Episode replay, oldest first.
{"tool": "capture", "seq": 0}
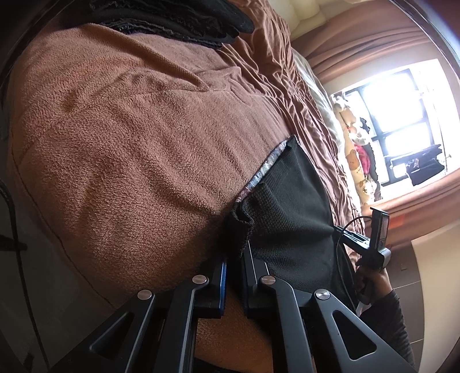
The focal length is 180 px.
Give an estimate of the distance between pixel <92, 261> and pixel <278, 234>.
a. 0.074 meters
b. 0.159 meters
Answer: b.
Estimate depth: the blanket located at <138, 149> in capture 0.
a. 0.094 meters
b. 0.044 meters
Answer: a.
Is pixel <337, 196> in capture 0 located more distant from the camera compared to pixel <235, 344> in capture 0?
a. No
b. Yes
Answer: b.
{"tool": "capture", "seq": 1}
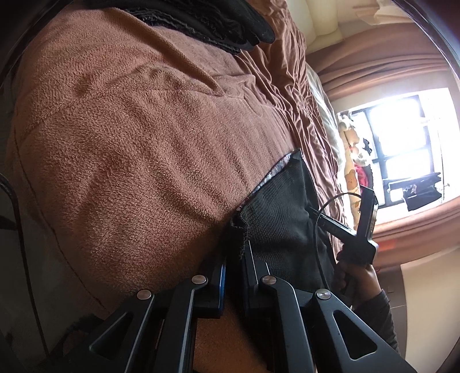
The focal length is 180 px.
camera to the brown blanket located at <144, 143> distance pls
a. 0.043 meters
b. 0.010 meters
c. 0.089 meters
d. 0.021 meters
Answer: c.
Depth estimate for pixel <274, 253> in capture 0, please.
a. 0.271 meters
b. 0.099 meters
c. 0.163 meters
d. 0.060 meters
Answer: c.
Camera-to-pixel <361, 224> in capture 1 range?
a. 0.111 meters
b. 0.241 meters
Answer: b.
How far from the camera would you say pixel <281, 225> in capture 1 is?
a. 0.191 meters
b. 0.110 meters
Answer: a.
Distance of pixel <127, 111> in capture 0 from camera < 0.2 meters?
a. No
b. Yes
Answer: b.
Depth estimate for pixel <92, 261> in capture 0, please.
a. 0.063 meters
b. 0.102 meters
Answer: a.
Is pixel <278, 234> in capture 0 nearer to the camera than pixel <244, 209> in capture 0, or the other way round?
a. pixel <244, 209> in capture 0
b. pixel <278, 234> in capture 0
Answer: a.
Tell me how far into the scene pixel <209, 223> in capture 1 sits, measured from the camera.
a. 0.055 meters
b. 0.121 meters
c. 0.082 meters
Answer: b.
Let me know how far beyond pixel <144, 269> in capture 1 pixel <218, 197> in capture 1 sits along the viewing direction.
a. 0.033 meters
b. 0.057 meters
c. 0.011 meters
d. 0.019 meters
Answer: b.
